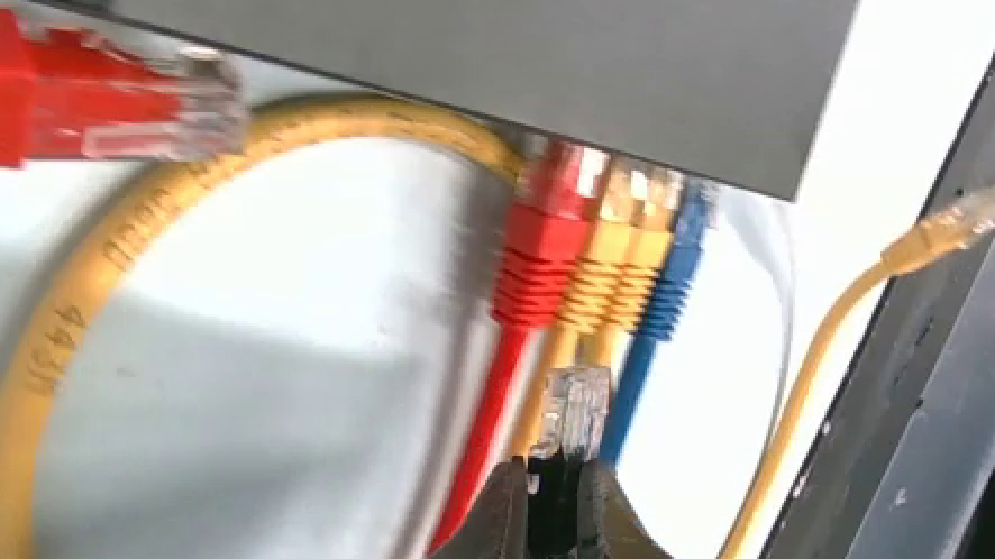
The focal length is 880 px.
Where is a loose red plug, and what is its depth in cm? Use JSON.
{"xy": [52, 81], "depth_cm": 9.5}
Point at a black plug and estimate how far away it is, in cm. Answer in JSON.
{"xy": [567, 407], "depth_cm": 15.3}
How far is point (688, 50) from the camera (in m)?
0.15
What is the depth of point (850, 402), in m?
0.39
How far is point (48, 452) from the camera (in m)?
0.12
